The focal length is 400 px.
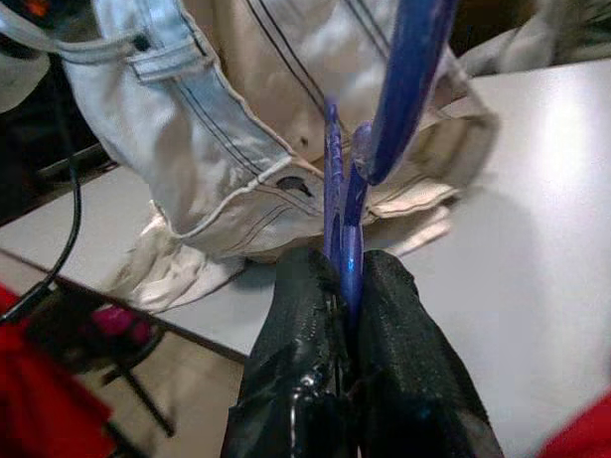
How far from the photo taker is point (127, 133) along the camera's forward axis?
23.3 centimetres

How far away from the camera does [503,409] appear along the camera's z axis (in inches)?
8.01

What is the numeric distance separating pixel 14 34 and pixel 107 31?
0.229ft

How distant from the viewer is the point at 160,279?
15.31 inches

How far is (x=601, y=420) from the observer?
171 millimetres

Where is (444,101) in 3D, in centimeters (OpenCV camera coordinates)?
(10.2, -9.3, 29.1)

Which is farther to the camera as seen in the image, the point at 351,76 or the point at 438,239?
the point at 438,239

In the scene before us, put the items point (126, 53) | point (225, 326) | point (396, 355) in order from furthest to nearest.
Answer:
point (225, 326)
point (126, 53)
point (396, 355)

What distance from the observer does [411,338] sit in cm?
6.4

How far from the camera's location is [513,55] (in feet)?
3.697

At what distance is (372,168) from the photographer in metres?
0.068

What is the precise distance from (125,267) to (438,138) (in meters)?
0.331

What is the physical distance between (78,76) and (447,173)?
0.298m

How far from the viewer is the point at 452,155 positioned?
35.9 centimetres

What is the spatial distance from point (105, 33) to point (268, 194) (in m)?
0.126

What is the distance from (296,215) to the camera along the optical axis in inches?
11.30

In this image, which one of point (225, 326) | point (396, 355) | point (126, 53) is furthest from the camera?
point (225, 326)

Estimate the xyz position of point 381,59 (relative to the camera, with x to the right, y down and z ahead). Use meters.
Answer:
(0.047, -0.105, 0.246)

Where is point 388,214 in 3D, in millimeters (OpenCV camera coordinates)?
(69, -12, 330)

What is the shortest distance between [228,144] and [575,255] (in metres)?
0.248

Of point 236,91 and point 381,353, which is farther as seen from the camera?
point 236,91

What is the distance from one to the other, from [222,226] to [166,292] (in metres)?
0.132

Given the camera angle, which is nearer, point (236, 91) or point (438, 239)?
point (236, 91)
